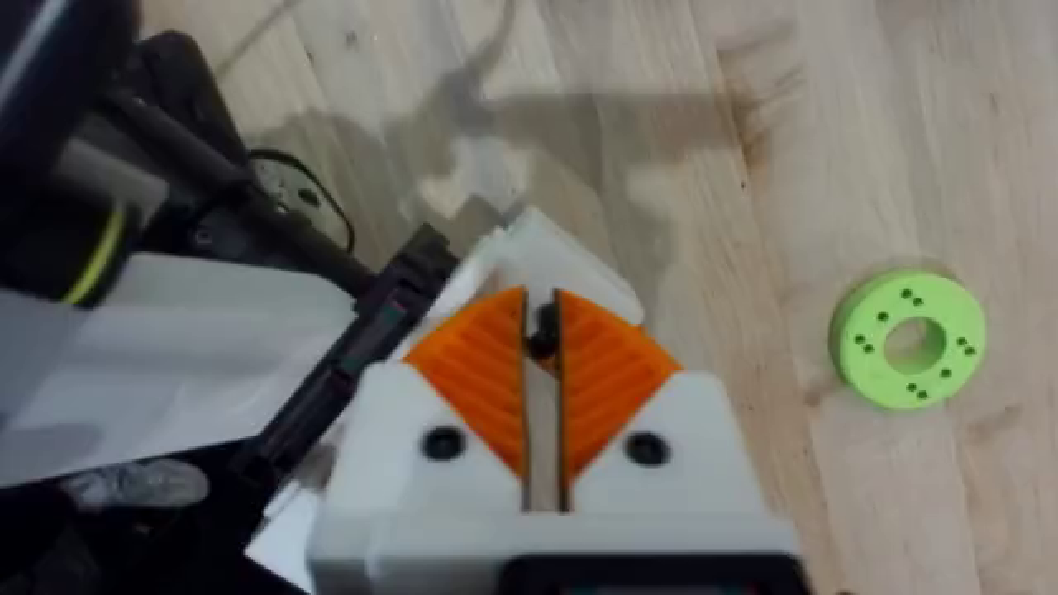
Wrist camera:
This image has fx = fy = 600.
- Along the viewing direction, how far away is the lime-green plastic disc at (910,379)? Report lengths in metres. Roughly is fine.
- Along the camera's viewing axis, the lime-green plastic disc at (910,379) is 0.38 metres out.
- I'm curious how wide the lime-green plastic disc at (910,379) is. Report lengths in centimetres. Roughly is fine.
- In reality, the lime-green plastic disc at (910,379) is 9 centimetres wide.
